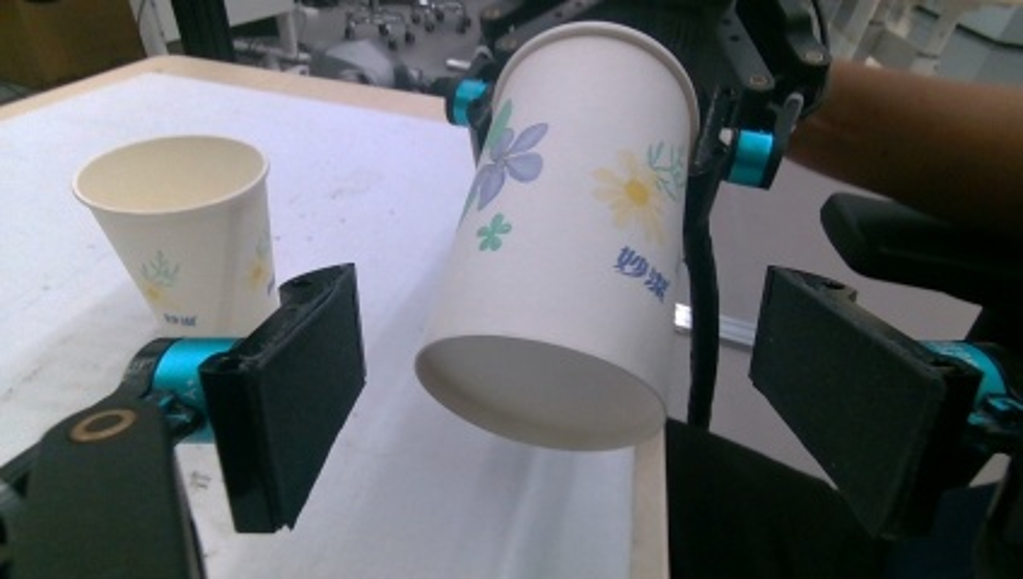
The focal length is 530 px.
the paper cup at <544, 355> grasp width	5 centimetres
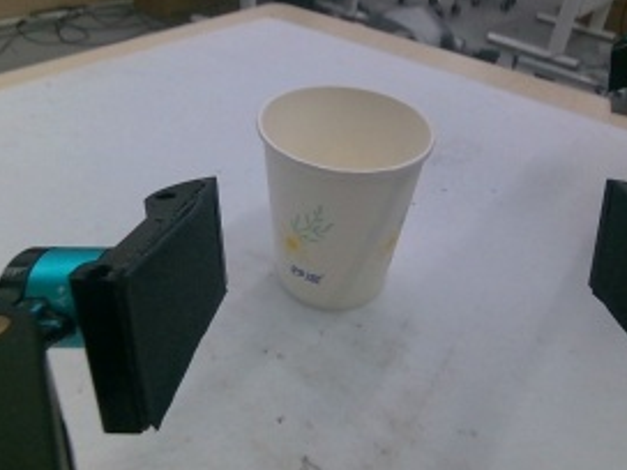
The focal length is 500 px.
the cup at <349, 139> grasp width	5 centimetres
